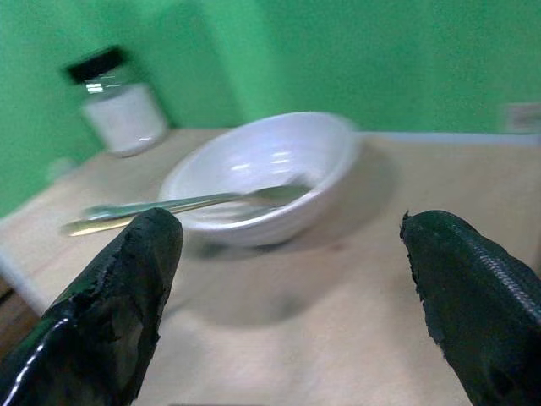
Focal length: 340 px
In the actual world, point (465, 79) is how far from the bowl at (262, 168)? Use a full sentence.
The straight-line distance between point (465, 79) and the bowl at (262, 168) is 17.8cm.
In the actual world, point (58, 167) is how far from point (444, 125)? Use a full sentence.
The straight-line distance between point (58, 167) and point (444, 125) is 56.0cm.
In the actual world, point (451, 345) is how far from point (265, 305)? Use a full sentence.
The straight-line distance between point (451, 345) and point (265, 305) is 15.5cm.
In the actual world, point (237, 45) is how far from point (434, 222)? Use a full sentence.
The straight-line distance between point (237, 45) and point (434, 222) is 35.8cm.
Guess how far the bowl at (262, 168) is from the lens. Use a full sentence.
Looking through the camera, the bowl at (262, 168) is about 31.3cm away.
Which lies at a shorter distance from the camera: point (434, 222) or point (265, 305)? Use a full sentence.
From the camera's viewpoint, the closer of point (434, 222) and point (265, 305) is point (434, 222).
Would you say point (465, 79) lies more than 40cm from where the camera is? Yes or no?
no
